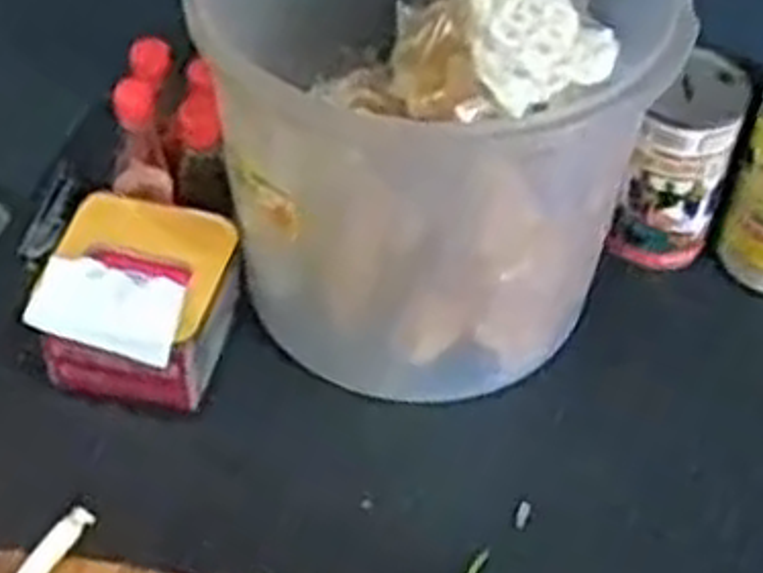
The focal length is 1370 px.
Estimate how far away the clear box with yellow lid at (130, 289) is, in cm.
89.2
